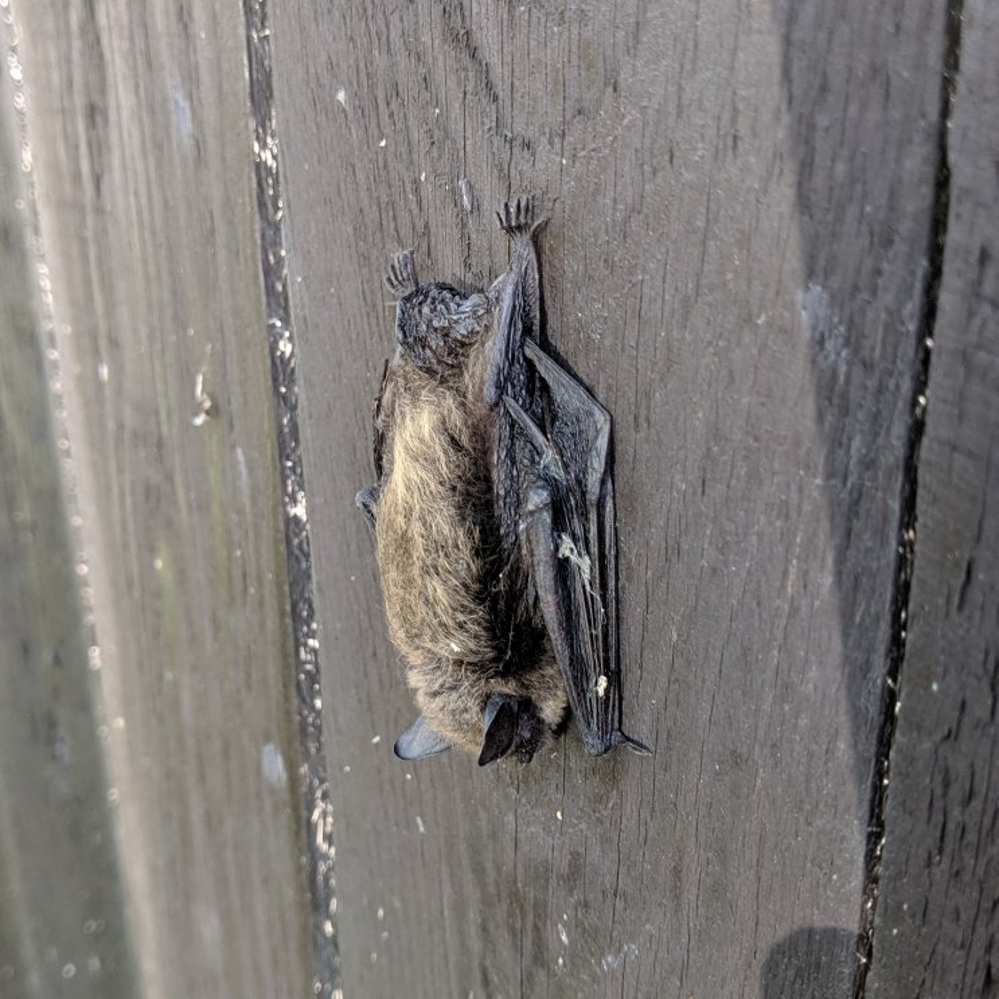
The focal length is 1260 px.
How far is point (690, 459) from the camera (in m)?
0.116
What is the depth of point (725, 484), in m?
0.114
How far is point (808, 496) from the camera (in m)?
0.108
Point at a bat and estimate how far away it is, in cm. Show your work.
Position in the image: (494, 521)
Opposite edges: (498, 214), (522, 758)
Span in pixels = sqrt((522 - 498)^2 + (758 - 214)^2) = 545 px
Actual span ≈ 6.0 cm
Depth = focal length * actual span / span in pixels = 1260 * 6.0 / 545 = 13.9 cm
